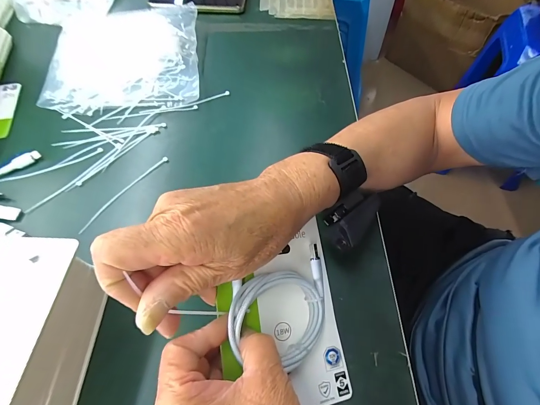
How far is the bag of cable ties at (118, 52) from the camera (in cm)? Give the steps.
Endpoints: (46, 76), (197, 56)
True size: about 22.1 cm
Size in the image = sqrt((197 - 46)^2 + (76 - 56)^2) = 152 px
Focal length: about 280 px
Distance = focal length * true size / size in the image = 280 * 22.1 / 152 = 40.7 cm
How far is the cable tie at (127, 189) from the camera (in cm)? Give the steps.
Endpoints: (78, 232), (167, 156)
True size: about 13.1 cm
Size in the image = sqrt((167 - 78)^2 + (232 - 156)^2) = 117 px
Distance = focal length * true size / size in the image = 280 * 13.1 / 117 = 31.4 cm
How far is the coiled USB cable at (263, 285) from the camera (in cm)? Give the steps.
Endpoints: (315, 245), (240, 365)
True size: about 11.6 cm
Size in the image = sqrt((315 - 240)^2 + (365 - 245)^2) = 142 px
Distance = focal length * true size / size in the image = 280 * 11.6 / 142 = 22.9 cm
